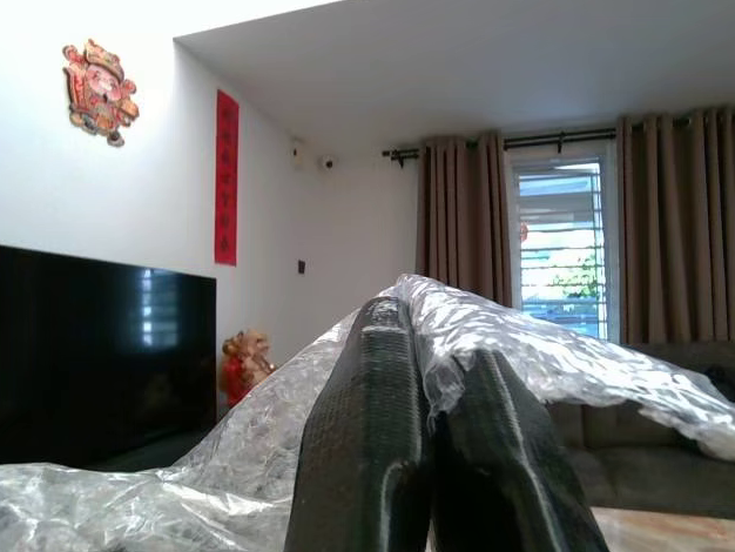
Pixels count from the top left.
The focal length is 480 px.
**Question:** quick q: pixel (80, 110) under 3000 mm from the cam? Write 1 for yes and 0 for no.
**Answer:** 1

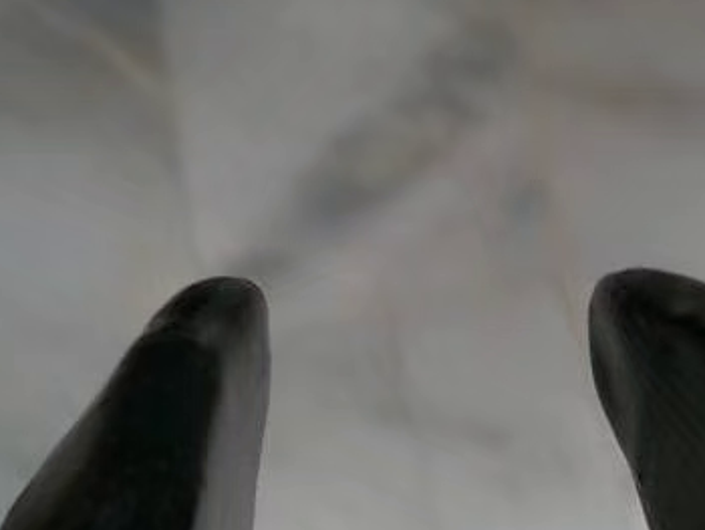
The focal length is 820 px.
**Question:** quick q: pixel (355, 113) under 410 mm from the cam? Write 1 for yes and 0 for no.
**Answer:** 0

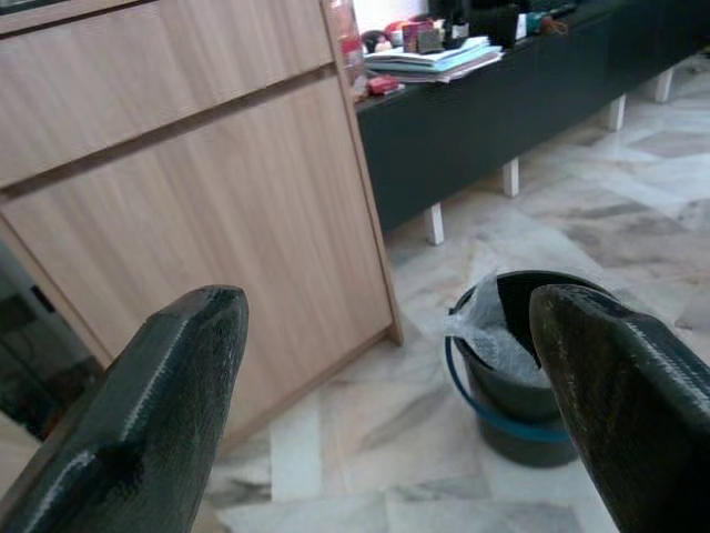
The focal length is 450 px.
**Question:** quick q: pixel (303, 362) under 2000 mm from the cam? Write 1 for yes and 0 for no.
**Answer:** 1

